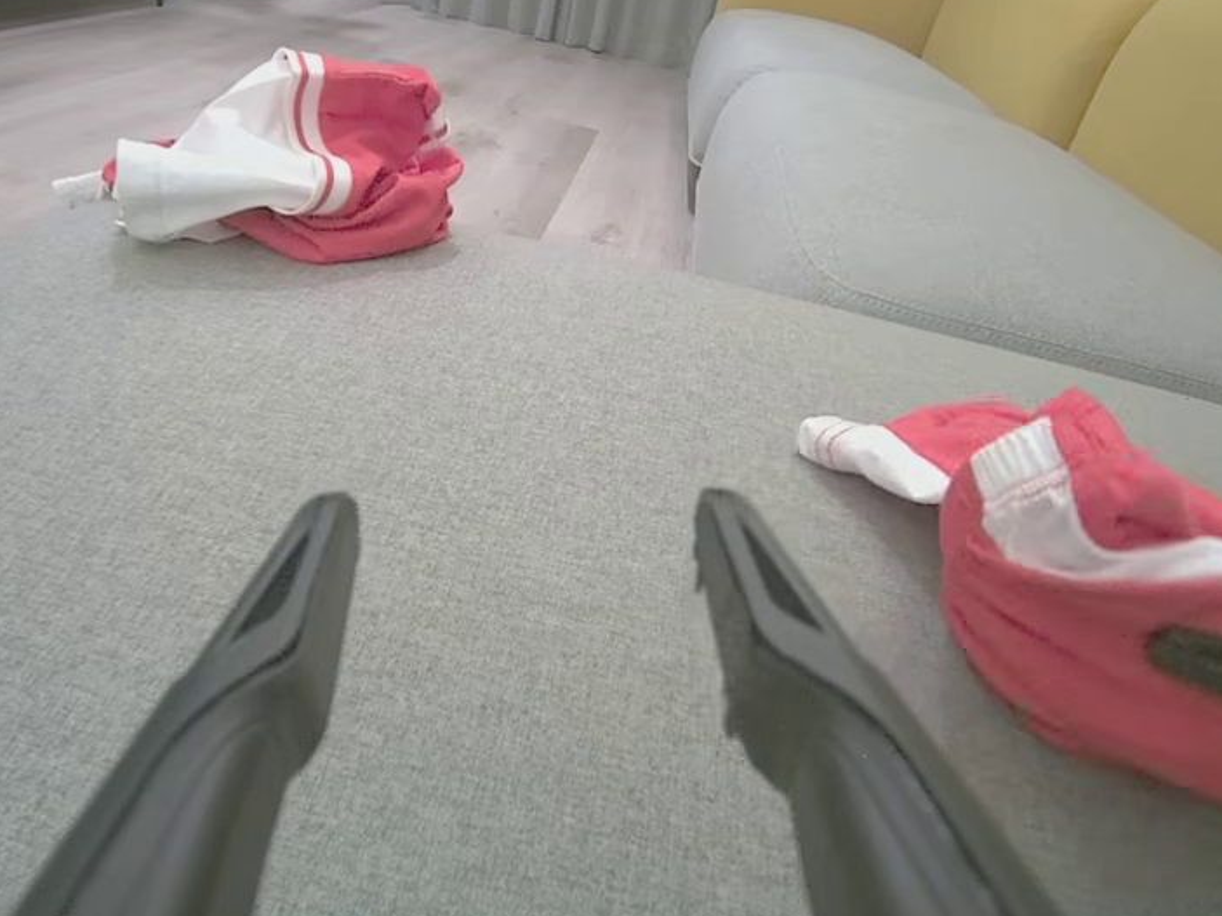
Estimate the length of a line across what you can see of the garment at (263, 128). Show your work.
Real size ≈ 8.7 cm
Edge pixels: (250, 234), (273, 57)
Apparent size = √((273 − 250)² + (234 − 57)²) = 178 px
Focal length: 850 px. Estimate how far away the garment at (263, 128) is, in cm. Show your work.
Depth = focal length × real size / apparent size = 850 × 8.7 / 178 = 41.5 cm
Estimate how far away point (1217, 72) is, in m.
1.124
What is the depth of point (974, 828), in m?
0.062
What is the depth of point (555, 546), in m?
0.261
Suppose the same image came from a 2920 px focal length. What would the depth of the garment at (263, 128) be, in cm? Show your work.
Depth = focal length × real size / apparent size = 2920 × 8.7 / 178 = 142.7 cm
